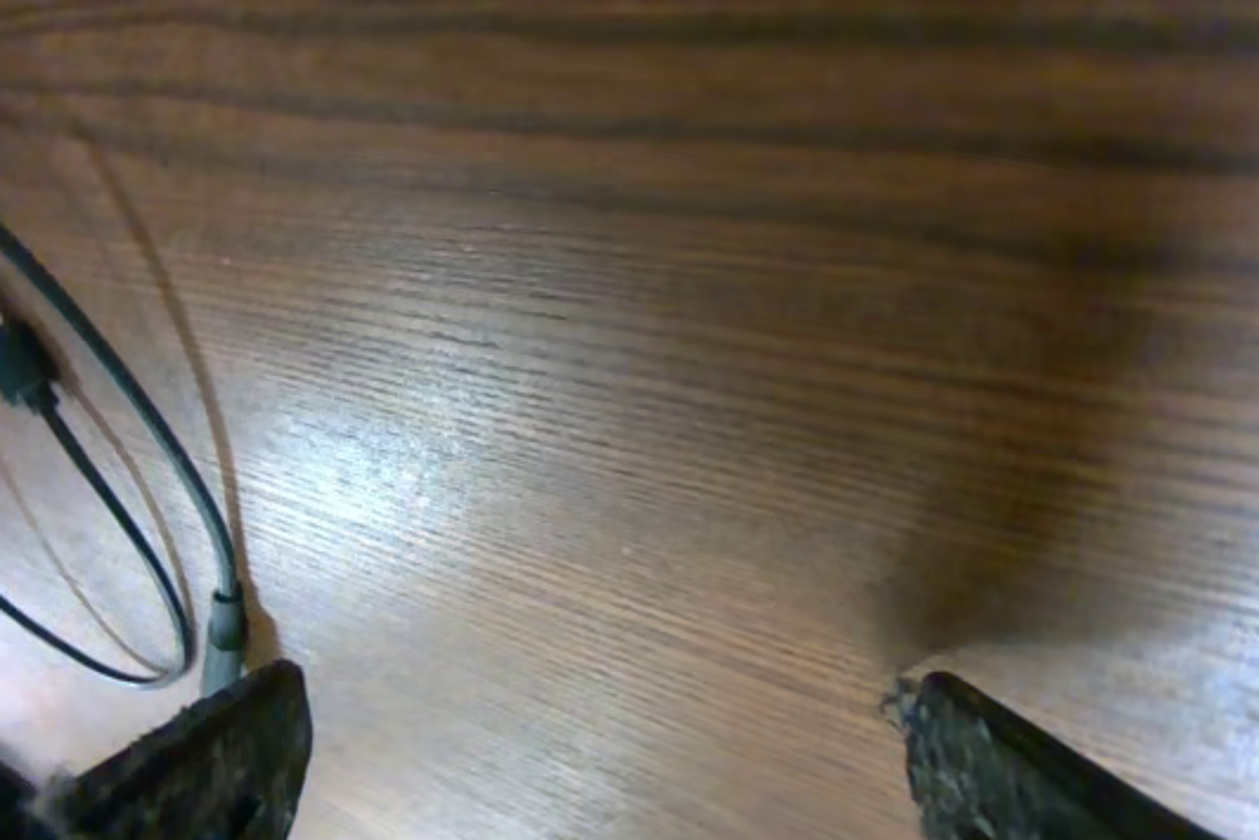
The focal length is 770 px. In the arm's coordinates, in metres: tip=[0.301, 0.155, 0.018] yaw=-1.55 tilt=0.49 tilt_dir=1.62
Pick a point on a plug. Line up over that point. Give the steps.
Plug: pixel (10, 353)
Spot straight below the gripper: (706, 579)
Error right in the picture ≈ -0.191 m
Error up in the picture ≈ 0.004 m
Picture right, in the arm's axes = (cos(yaw), sin(yaw)) = (cos(-1.55), sin(-1.55)) = (0.021, -1.000)
Picture up, in the arm's axes = (-sin(yaw), cos(yaw)) = (1.000, 0.021)
Move = error right · picture right + error up · picture up = -0.191 · (0.021, -1.000) + 0.004 · (1.000, 0.021) = (0.000, 0.191) m
Goal = tip + move = (0.301, 0.155) + (0.000, 0.191) = (0.301, 0.346) m
Distance to move = √(0.000² + 0.191²) = 0.191 m
Lined up before the move (within 0.02 m)? 0.191 ≥ 0.02, so no
